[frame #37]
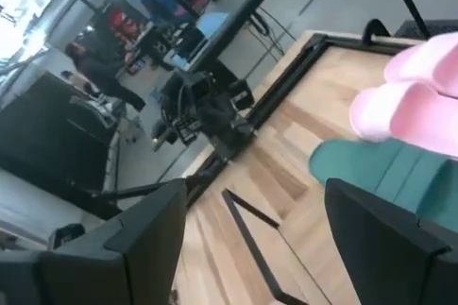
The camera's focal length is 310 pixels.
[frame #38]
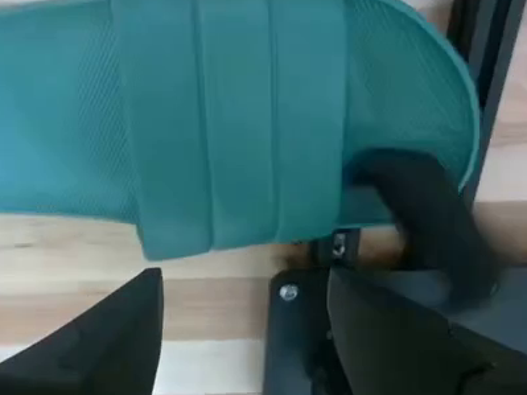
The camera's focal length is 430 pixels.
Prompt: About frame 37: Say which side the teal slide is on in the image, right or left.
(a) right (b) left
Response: (a)

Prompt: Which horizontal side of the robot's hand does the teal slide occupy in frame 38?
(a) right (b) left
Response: (b)

